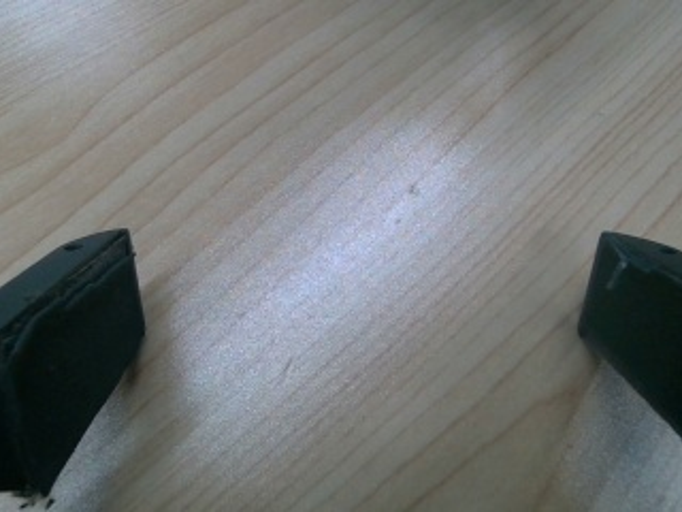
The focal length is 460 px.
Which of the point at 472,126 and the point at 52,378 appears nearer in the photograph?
the point at 52,378

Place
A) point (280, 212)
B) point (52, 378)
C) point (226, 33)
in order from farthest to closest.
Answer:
point (226, 33) > point (280, 212) > point (52, 378)

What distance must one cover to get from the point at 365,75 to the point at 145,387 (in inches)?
3.69

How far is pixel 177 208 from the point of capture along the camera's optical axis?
0.11m

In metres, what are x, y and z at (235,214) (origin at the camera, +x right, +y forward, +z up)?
(-0.025, 0.107, 0.010)

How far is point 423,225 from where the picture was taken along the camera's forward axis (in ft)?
0.35

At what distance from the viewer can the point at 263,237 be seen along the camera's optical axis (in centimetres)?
10.5

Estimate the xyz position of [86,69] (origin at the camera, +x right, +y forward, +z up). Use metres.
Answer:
(-0.069, 0.123, 0.050)

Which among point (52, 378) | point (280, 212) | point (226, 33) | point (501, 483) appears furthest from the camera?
point (226, 33)

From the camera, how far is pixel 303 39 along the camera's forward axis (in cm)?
12.9

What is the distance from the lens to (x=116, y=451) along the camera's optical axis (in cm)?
8.7

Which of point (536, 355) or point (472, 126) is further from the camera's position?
point (472, 126)

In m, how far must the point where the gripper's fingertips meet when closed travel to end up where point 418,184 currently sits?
0.02

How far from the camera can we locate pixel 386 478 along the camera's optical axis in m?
0.09

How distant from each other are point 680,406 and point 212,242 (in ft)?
0.30

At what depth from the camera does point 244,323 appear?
0.320 ft

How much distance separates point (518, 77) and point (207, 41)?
0.284 feet

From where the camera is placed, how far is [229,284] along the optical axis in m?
0.10

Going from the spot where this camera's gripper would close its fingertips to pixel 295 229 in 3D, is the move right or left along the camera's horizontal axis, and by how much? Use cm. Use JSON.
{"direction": "left", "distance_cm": 1.8}

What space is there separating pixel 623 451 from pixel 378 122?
90mm

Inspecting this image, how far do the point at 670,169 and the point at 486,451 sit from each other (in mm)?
85

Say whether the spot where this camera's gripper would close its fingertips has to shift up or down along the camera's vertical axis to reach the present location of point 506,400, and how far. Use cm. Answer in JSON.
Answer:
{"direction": "down", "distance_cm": 2.7}

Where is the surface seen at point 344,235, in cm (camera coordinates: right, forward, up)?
(0.1, 10.6, 0.5)

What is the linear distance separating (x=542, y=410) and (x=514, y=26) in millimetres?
106

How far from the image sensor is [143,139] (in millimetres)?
114

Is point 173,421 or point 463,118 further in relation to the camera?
point 463,118

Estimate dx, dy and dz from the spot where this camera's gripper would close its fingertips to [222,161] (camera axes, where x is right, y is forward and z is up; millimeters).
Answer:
(-37, 1, 25)
